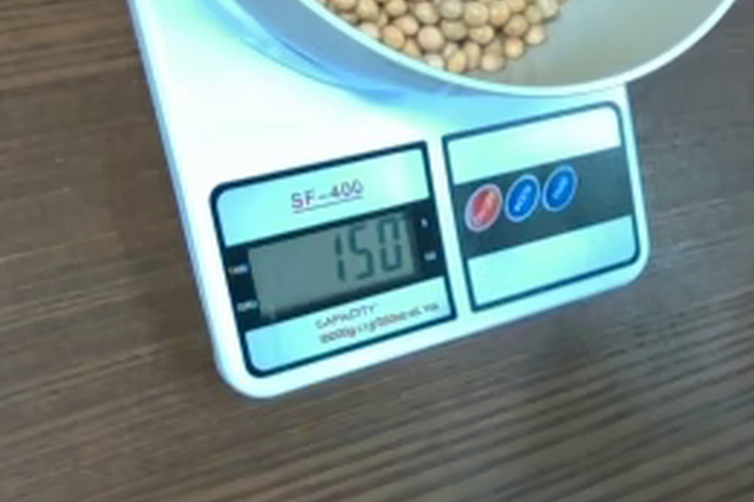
What is the length of the display at its widest or tallest, whichever is longer? Use cm. Round it.
Answer:
5 cm.
What's the minimum gripper opening that fits around the display? Use cm. Round it.
Answer:
2 cm.
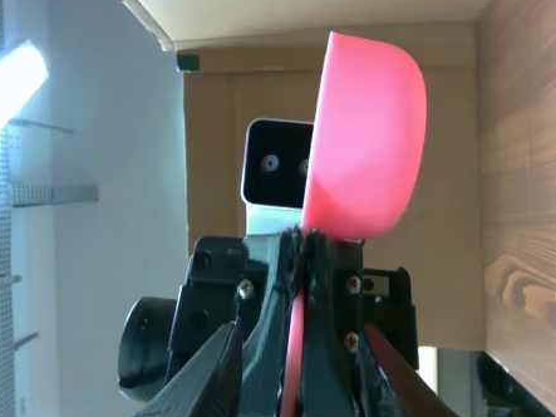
What is the length of the pink scoop at its widest or tallest, whichever is longer? Use cm. Round it.
Answer:
6 cm.
What's the minimum gripper opening that fits around the pink scoop? Use cm. Round it.
Answer:
3 cm.
